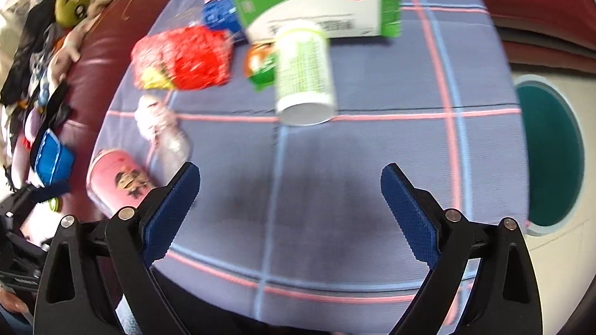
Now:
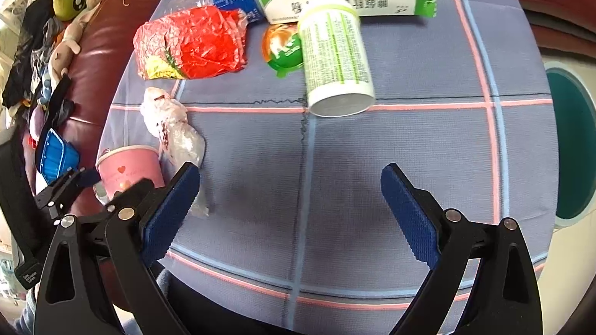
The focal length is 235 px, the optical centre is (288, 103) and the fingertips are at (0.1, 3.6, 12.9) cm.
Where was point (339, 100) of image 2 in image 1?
[302, 109]
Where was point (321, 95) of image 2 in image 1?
[286, 103]
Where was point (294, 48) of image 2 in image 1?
[271, 65]
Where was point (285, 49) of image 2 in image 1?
[263, 66]
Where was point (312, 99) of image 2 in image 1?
[279, 108]
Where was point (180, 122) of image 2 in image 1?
[170, 126]
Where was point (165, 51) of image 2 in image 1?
[159, 64]
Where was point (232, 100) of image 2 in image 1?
[216, 109]
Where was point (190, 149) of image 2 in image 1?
[177, 150]
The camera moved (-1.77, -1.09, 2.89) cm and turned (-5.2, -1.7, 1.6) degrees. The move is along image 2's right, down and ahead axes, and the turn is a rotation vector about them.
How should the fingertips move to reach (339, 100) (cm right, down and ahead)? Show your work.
Same point in image 1: (302, 109)
Lens distortion: small
Without the rotation = (302, 109) rotated by (5.2, 1.7, -1.6) degrees = (309, 87)
Shift in x = 309 - 339 = -30 px
Pixels from centre = 309 - 288 = 21 px
Depth = (focal length · move right - pixels from centre · move ahead) / shift = (235 · (-1.77) - 21 · 2.89) / (-30) = (-415.95 - 60.69) / (-30) = -476.64 / (-30) = 15.9 cm
Right of the camera = (x - centre x) · depth / focal length = (339 - 288) · 15.9 / 235 = 3.5 cm
Down from the camera = (y - centre y) · depth / focal length = (100 - 103) · 15.9 / 235 = -0.2 cm
From the fingertips = (right, down, depth) - fingertips = (3.5, -0.2, 15.9) - (0.1, 3.6, 12.9) = (3.4, -3.8, 3.0) cm
Is that point where the fingertips would close? no
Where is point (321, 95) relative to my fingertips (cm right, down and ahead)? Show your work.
Same point in image 1: (286, 103)
Lens distortion: small
Without the rotation = (286, 103) rotated by (5.2, 1.7, -1.6) degrees = (293, 82)
Shift in x = 293 - 321 = -28 px
Pixels from centre = 293 - 288 = 5 px
Depth = (focal length · move right - pixels from centre · move ahead) / shift = (235 · (-1.77) - 5 · 2.89) / (-28) = (-415.95 - 14.45) / (-28) = -430.4 / (-28) = 15.4 cm
Right of the camera = (x - centre x) · depth / focal length = (321 - 288) · 15.4 / 235 = 2.2 cm
Down from the camera = (y - centre y) · depth / focal length = (95 - 103) · 15.4 / 235 = -0.5 cm
From the fingertips = (right, down, depth) - fingertips = (2.2, -0.5, 15.4) - (0.1, 3.6, 12.9) = (2.1, -4.1, 2.5) cm
Is that point where the fingertips would close? no
